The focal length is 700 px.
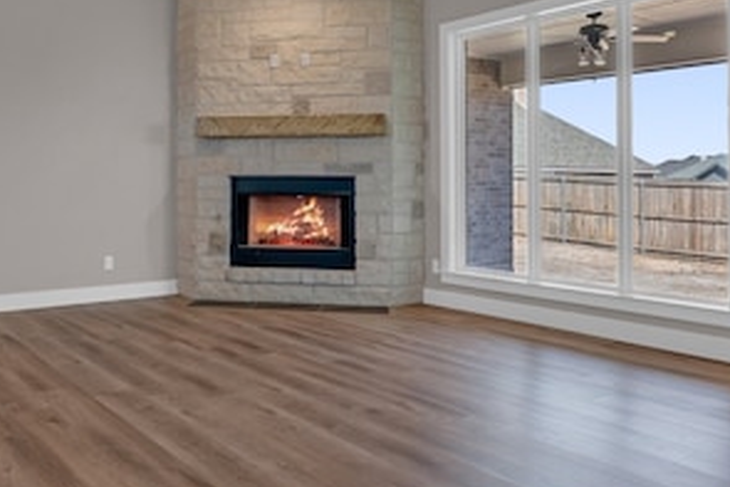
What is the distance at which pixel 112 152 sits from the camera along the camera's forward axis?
6177 mm

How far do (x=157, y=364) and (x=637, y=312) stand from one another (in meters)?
3.16

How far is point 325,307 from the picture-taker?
6076mm

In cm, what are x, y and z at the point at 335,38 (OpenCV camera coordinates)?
(-28, -183, 606)

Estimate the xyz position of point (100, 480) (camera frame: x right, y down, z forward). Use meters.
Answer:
(-0.99, 0.88, 2.59)

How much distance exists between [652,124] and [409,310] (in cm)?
237

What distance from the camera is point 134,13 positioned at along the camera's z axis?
6.19 metres

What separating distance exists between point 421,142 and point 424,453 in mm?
3825

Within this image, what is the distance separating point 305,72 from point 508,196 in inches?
80.0

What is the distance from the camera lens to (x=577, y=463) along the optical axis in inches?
116

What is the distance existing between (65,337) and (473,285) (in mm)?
3275

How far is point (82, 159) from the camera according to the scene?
19.7 feet

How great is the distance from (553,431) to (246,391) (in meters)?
1.51

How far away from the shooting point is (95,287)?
6120mm

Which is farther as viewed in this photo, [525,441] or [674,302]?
[674,302]

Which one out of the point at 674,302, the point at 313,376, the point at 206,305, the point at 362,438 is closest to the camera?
the point at 362,438

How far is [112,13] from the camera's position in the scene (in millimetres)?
6057

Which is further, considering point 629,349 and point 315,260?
point 315,260

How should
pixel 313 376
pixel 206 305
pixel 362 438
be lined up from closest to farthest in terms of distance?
pixel 362 438, pixel 313 376, pixel 206 305

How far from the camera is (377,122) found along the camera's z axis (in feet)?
19.8

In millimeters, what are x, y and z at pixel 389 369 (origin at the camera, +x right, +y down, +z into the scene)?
(119, 725, 4247)

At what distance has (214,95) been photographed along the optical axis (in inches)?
241
